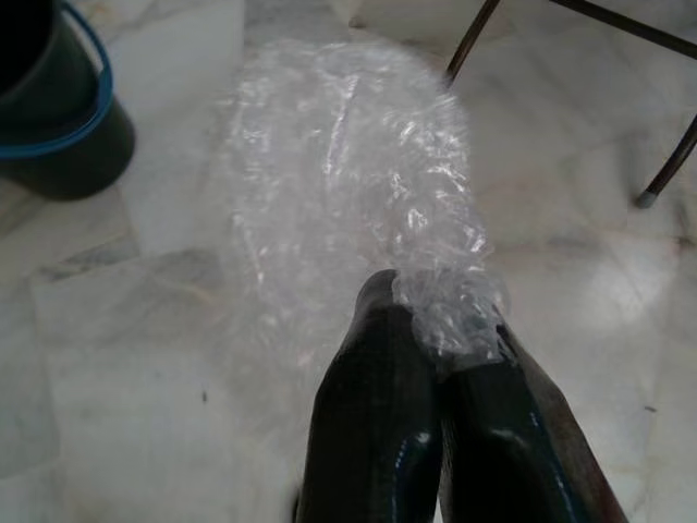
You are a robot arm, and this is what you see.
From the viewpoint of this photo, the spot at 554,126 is eighty-four centimetres away.
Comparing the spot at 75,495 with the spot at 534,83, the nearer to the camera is the spot at 75,495.
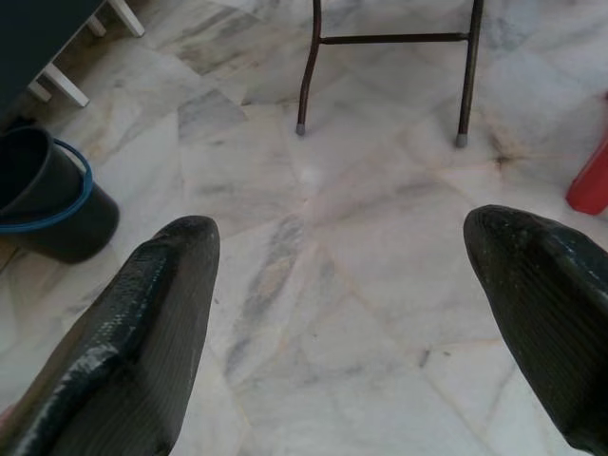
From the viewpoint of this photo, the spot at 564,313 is six centimetres away.
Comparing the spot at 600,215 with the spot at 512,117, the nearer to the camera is the spot at 600,215.
